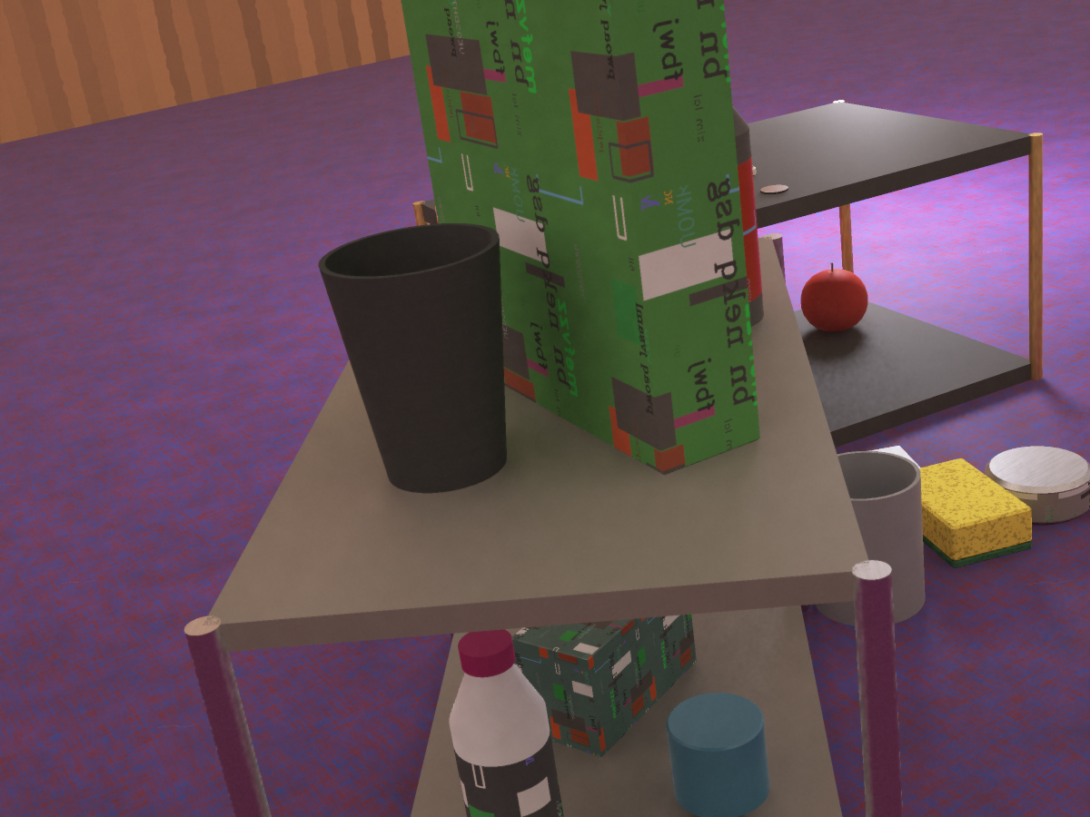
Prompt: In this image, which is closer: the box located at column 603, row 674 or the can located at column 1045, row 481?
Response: box

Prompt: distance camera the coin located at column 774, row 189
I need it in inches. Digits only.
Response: 49.1

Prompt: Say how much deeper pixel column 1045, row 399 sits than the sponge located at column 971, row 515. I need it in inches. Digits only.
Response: 10.5

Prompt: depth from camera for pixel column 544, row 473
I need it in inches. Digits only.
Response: 25.6

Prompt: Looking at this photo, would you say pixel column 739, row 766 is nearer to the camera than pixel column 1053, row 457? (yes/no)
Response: yes

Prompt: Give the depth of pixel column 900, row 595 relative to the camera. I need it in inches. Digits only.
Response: 40.2

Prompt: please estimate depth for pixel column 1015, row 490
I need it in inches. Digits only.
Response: 44.4

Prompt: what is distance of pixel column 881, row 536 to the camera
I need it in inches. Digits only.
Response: 39.4

